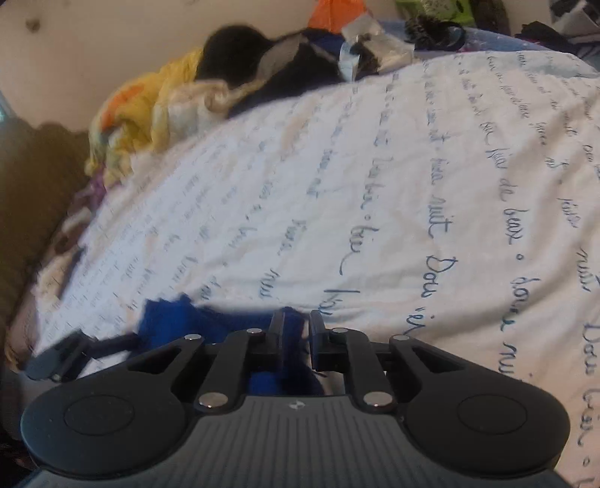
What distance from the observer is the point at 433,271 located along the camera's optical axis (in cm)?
17.9

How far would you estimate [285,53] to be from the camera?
29.95 inches

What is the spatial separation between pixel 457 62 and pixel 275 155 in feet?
1.287

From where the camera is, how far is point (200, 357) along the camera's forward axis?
7.9 cm

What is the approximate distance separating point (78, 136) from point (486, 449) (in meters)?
2.301

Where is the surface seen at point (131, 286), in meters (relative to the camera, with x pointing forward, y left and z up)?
(0.338, 0.230, -0.048)

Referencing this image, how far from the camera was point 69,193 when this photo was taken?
127.9 cm

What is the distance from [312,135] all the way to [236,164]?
0.131 meters

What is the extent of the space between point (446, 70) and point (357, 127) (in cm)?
24.0

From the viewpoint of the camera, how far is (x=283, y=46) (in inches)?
30.75

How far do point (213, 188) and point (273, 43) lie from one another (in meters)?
0.762

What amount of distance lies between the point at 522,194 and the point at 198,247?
0.342 m

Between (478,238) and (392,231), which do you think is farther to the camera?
(392,231)

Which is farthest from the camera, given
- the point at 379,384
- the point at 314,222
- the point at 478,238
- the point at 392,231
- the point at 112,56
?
the point at 112,56

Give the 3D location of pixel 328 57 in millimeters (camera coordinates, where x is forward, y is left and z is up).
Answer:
(577, -76, 482)

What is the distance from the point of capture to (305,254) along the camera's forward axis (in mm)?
242

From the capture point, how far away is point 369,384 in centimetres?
6.1

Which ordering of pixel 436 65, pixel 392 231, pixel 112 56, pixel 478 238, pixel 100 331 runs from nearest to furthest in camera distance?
1. pixel 478 238
2. pixel 392 231
3. pixel 100 331
4. pixel 436 65
5. pixel 112 56

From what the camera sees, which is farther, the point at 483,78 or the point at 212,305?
the point at 483,78

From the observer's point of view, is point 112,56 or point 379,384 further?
point 112,56

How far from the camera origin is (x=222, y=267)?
0.279 metres

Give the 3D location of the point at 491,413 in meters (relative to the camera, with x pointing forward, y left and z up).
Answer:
(0.045, -0.044, -0.037)

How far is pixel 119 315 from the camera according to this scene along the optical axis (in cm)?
30.8
